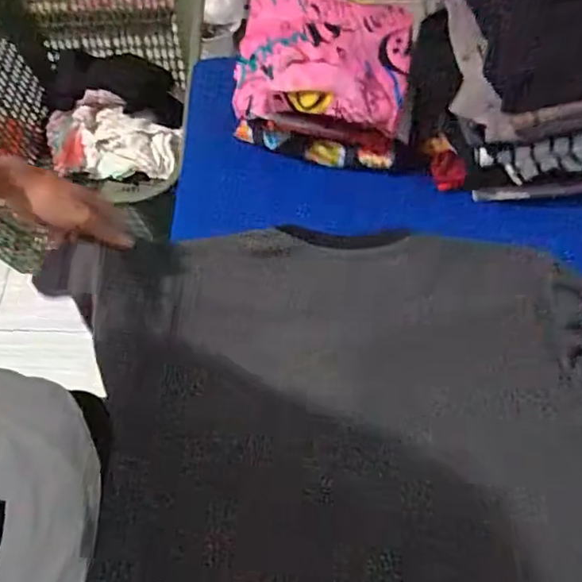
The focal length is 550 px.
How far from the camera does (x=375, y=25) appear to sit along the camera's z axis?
0.643m

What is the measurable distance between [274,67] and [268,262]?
23.2 cm

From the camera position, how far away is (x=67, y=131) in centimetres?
106.5

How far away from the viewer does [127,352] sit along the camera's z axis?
57.4cm

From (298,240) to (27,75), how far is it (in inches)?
31.94

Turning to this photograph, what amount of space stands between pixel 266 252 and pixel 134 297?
6.18 inches

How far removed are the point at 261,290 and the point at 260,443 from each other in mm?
162

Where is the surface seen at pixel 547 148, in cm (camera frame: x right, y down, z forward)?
(27.1, -15.5, 61.1)

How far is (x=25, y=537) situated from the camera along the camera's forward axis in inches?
15.74

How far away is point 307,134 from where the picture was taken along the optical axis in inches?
27.66

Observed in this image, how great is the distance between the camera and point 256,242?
63.6 cm

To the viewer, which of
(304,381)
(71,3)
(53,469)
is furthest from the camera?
(71,3)

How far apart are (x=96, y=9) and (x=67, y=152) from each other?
28.7 cm

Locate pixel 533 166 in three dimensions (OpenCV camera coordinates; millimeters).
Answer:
(266, -142, 635)

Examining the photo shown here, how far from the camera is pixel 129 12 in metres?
1.029

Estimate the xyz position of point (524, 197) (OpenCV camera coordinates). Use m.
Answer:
(0.269, -0.113, 0.669)

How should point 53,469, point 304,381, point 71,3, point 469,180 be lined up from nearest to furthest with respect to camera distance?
point 53,469 < point 304,381 < point 469,180 < point 71,3

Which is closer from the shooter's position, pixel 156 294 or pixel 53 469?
pixel 53 469

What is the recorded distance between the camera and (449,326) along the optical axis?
595 millimetres

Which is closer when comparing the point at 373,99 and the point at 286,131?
the point at 373,99

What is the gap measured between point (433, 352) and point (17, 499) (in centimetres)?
40.4

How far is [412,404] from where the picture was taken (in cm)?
56.6
